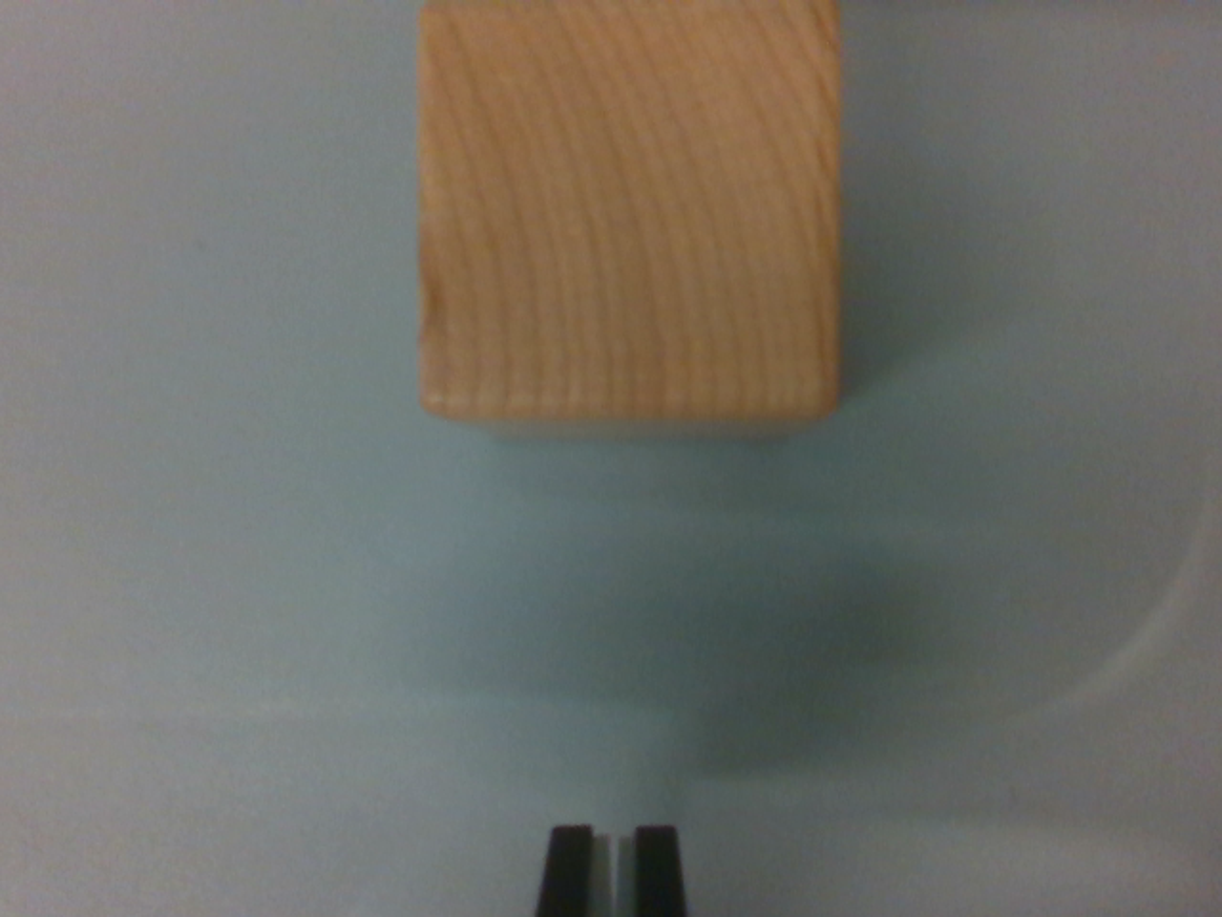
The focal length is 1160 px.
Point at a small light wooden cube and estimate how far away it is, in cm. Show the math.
Position in the image: (631, 157)
Endpoints: (421, 213), (837, 213)
Apparent span = 837 - 421 = 416 px
Actual span ~ 4.3 cm
Depth = focal length * actual span / apparent span = 1160 * 4.3 / 416 = 12.0 cm
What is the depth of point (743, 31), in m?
0.120
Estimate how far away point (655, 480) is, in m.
0.164
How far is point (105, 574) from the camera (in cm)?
16.6
